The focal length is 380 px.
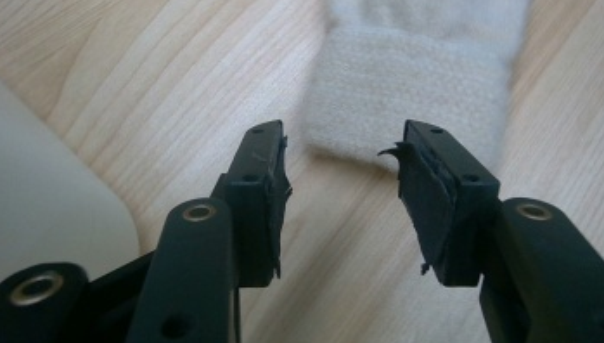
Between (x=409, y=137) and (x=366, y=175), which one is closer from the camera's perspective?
(x=409, y=137)

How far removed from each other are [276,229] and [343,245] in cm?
5.7

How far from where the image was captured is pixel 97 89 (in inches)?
6.52

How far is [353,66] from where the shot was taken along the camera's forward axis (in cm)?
15.1

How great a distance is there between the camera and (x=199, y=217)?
76 mm

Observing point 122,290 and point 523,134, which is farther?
point 523,134

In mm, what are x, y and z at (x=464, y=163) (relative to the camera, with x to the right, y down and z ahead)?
(36, -2, 81)

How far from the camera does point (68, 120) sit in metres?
0.162

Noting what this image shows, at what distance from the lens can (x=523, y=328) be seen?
2.61 inches

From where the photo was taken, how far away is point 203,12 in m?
0.177

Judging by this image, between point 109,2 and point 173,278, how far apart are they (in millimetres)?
172

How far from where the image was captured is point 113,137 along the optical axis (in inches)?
6.21

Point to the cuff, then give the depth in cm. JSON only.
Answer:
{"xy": [405, 103], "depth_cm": 14.4}

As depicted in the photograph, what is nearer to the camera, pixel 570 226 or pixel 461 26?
pixel 570 226

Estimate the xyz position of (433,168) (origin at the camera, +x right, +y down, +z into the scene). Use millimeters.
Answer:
(31, -1, 87)

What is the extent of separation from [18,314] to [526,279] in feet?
0.250

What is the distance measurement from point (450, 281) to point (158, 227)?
0.107 metres

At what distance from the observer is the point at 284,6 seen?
17.6 centimetres
